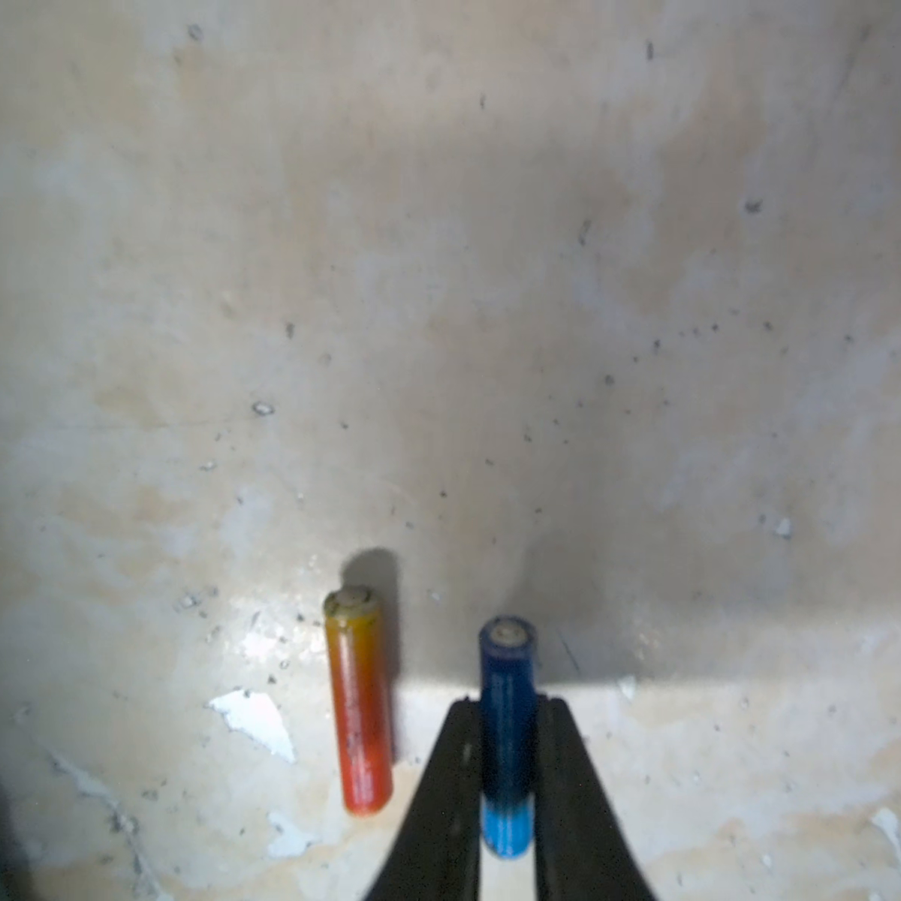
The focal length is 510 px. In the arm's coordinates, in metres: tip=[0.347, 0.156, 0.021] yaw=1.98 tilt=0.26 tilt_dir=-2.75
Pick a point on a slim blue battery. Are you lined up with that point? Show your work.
Slim blue battery: at (507, 662)
Going straight down, the gripper lands at: (487, 731)
Error right in the image: about 0.003 m
Error up in the image: about 0.017 m
Image right, in the arm's axes = (cos(yaw), sin(yaw)) = (cos(1.98), sin(1.98)) = (-0.398, 0.917)
Image up, in the arm's axes = (-sin(yaw), cos(yaw)) = (-0.917, -0.398)
Move = error right * image right + error up * image up = 0.003 * (-0.398, 0.917) + 0.017 * (-0.917, -0.398) = (-0.017, -0.004) m
Target = tip + move = (0.347, 0.156) + (-0.017, -0.004) = (0.330, 0.152) m
Distance to move = sqrt((-0.017)^2 + (-0.004)^2) = 0.017 m
Lined up (within 0.02 m)? 0.017 < 0.02, so yes
